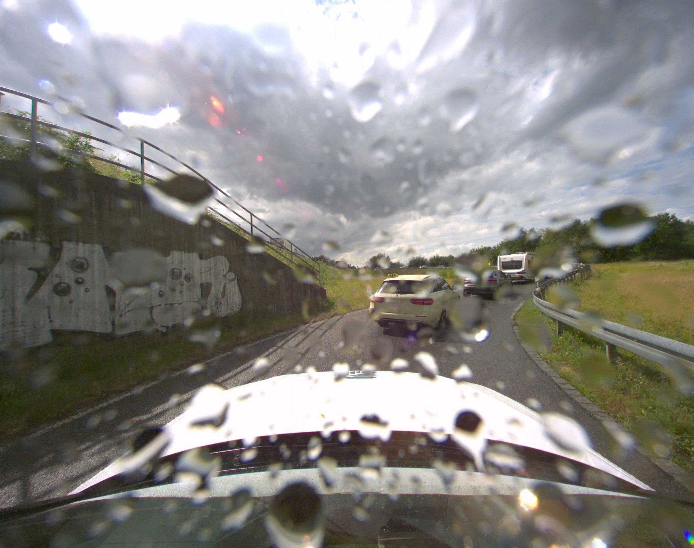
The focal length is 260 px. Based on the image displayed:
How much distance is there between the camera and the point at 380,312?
21.5ft

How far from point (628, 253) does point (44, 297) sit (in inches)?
3303

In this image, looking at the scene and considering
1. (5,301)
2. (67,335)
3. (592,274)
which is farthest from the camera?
(592,274)

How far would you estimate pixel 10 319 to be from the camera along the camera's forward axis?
417cm

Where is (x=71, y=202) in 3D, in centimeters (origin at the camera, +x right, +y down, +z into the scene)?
(-518, -132, 499)

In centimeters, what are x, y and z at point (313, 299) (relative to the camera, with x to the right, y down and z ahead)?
(-154, 117, 1218)

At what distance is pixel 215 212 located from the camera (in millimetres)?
8297

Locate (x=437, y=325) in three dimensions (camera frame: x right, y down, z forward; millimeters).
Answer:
(2081, 1165, 5924)

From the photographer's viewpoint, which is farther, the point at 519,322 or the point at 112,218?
the point at 519,322

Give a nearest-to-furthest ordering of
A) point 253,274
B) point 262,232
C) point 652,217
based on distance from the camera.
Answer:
point 253,274 < point 262,232 < point 652,217

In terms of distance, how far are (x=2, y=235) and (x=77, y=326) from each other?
1.80 metres

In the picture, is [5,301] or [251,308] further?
[251,308]

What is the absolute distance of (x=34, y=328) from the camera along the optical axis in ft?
14.6

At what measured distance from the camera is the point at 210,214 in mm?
8634

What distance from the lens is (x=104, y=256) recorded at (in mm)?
5425

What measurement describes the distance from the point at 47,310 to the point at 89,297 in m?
0.62

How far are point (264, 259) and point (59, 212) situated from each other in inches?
218

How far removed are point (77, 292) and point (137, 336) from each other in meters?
1.43

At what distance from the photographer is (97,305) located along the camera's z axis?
5.27 m

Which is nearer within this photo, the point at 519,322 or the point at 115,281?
the point at 115,281

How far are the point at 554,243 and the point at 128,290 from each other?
7978 cm

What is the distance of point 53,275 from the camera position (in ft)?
15.4

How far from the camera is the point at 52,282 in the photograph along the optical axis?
4.67 m
